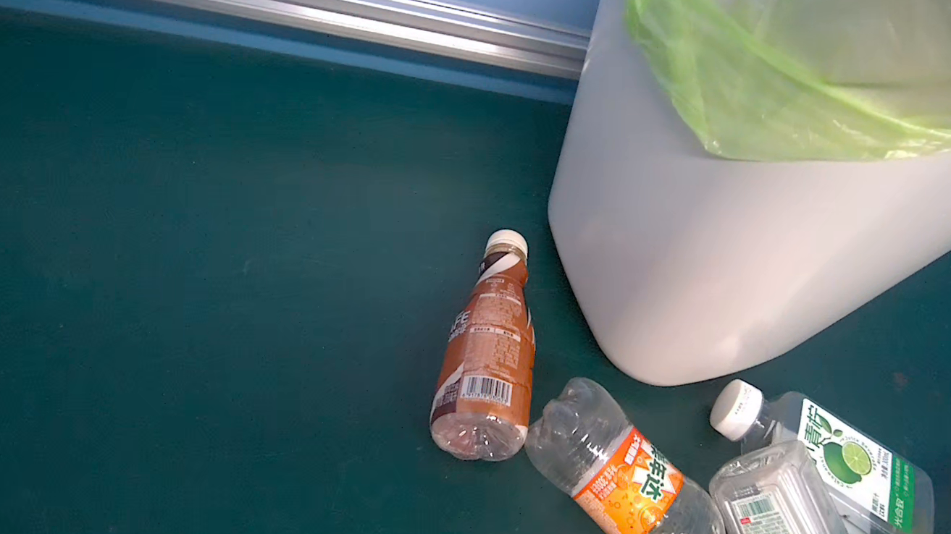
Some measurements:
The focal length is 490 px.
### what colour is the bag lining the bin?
light green

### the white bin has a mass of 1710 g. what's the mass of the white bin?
the white bin has a mass of 1710 g.

### What's the span of the brown bottle at [485, 355] along its longest direction (cm)? Just the number.
15.1

### What width must the gripper clear to close on the brown bottle at [485, 355] (cm)? Just the number.
5.3

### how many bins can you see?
there's one bin.

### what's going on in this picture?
some empty plastic bottles and a clear plastic container are lying on a dark green surface next to a white bin with a green liner.

